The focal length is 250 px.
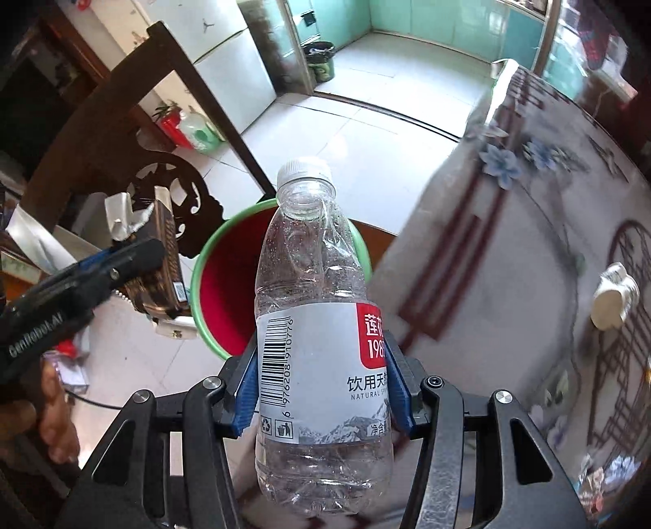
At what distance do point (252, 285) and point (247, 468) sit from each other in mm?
326

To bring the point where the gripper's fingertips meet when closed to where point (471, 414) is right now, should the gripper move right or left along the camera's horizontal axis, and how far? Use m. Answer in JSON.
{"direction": "right", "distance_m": 0.049}

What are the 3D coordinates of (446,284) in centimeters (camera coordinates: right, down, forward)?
(10.6, 1.4, 19.2)

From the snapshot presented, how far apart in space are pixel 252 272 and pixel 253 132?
4.241 ft

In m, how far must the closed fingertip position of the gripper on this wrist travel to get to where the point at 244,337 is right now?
0.289

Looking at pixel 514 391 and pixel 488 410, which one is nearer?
pixel 488 410

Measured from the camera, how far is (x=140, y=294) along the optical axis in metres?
0.130

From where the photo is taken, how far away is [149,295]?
5.12 inches

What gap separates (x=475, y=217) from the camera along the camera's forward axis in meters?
0.204

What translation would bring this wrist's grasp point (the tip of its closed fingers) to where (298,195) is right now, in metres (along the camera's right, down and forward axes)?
(-0.014, -0.075, 0.003)

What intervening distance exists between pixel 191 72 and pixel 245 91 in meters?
1.214

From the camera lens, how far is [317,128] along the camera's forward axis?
1272mm

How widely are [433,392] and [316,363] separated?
0.140 feet

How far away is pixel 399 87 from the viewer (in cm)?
128.8

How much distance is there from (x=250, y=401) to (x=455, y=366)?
0.166 meters

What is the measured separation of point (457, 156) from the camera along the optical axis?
0.240 metres

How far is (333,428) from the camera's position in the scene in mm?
74

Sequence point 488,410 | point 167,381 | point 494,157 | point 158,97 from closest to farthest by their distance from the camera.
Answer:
1. point 488,410
2. point 494,157
3. point 167,381
4. point 158,97

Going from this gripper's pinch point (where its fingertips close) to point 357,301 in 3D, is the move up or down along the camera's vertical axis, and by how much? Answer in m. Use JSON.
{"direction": "up", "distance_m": 0.023}

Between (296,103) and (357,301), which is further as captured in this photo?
(296,103)

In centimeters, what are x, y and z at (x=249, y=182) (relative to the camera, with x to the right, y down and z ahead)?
(-38.0, -44.7, 123.7)

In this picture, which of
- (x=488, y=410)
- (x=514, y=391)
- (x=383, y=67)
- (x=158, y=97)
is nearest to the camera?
(x=488, y=410)

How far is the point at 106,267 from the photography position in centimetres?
9.5

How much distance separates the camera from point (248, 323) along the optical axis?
1.346 ft

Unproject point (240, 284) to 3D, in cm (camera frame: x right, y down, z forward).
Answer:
(-14.2, 3.0, 42.4)

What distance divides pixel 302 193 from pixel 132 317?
156.2 centimetres

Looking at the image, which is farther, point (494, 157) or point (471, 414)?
point (494, 157)
